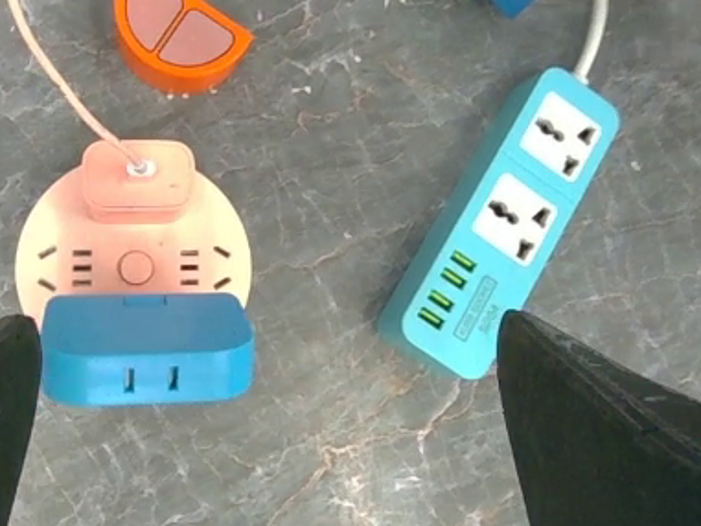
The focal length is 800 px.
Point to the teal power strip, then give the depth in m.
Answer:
(499,223), 0.385 m

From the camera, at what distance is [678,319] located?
0.45 metres

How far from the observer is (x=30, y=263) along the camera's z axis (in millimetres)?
320

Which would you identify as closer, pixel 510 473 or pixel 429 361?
pixel 429 361

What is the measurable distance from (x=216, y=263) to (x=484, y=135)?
16.2 cm

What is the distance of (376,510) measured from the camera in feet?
1.28

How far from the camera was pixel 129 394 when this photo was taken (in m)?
0.23

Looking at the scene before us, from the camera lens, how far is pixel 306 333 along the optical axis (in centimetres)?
38.4

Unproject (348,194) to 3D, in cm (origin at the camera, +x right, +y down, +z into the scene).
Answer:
(-0.2, -3.4, 39.6)

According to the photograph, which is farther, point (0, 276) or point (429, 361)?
point (429, 361)

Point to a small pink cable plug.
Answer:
[131, 181]

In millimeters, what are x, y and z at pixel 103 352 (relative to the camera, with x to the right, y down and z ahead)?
(-70, 25, 220)

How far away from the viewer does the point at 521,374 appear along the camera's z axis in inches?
5.41

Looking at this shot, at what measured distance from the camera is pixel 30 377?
139mm

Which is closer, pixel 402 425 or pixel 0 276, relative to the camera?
pixel 0 276

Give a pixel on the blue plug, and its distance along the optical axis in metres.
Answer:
[146,350], 0.225 metres

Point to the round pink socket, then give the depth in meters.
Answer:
(131, 265), 0.331 meters

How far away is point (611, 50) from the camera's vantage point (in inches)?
17.65

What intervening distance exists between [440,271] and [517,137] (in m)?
0.08

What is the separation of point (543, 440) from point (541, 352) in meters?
0.01

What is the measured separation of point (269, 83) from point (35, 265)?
14.4 cm
